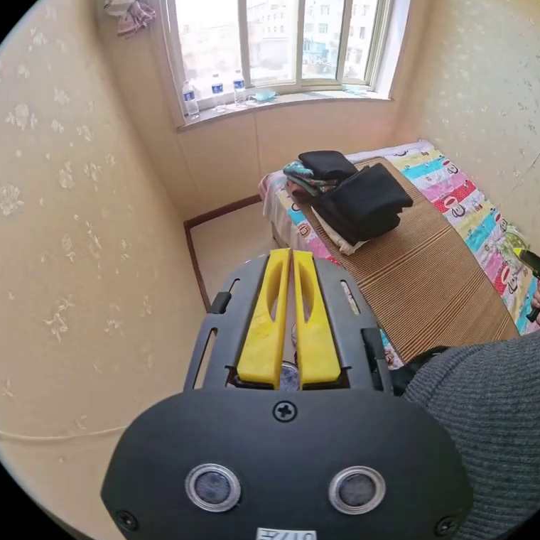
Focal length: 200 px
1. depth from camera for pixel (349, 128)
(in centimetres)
133.7 centimetres
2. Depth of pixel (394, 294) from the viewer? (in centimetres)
69.6 centimetres
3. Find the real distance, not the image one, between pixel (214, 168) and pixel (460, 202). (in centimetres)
173.5 centimetres
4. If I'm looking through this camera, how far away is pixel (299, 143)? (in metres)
1.345 metres
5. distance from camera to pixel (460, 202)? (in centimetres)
87.8 centimetres
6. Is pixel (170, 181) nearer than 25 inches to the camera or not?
no
